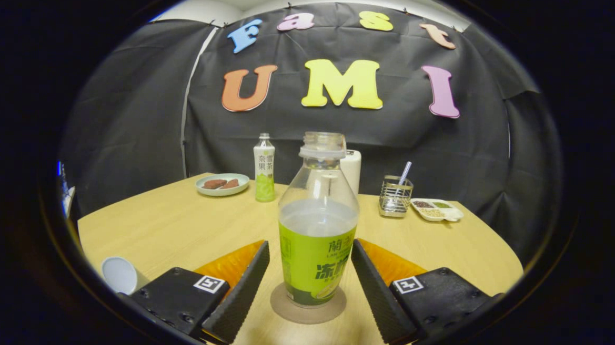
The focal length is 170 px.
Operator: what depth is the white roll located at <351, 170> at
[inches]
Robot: 15.5 in
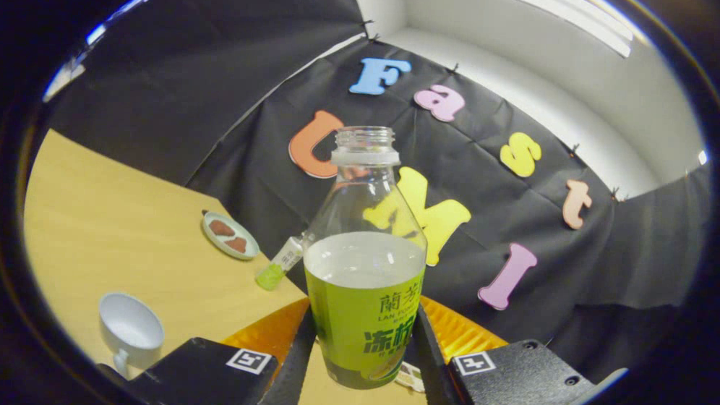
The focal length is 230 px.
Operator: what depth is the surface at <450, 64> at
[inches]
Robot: 41.7 in
